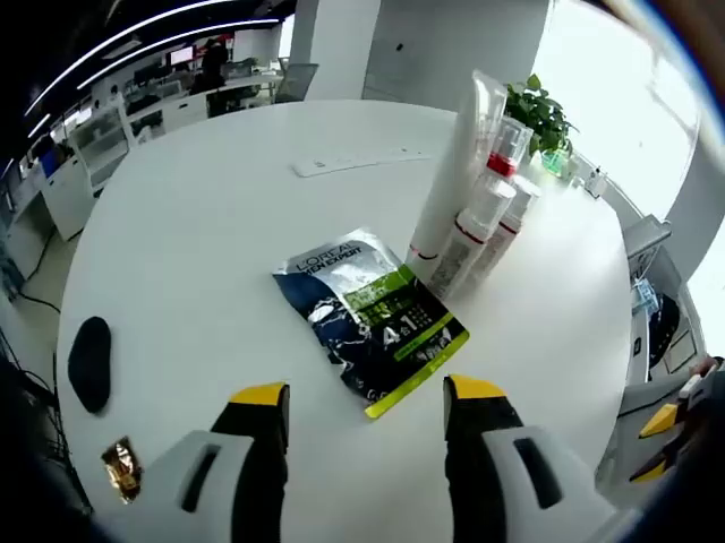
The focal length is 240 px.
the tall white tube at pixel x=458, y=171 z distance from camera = 14.0 cm.
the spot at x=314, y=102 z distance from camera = 72.8 cm.
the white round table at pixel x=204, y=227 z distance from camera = 24.1 cm.
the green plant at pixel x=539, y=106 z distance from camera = 54.7 cm.
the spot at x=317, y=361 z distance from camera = 17.2 cm.
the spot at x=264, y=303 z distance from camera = 19.6 cm.
